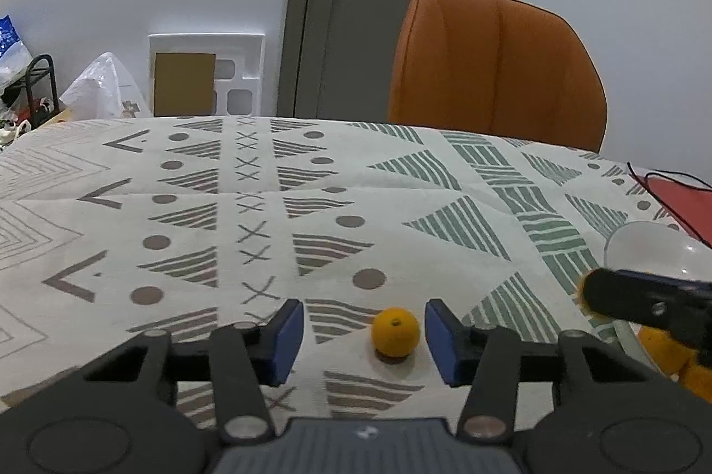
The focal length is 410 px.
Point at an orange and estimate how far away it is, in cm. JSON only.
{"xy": [396, 326], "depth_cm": 19.2}
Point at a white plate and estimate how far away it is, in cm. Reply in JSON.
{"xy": [652, 247], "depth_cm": 27.4}
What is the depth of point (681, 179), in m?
0.56
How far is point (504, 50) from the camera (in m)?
0.68
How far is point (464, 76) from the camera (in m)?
0.65
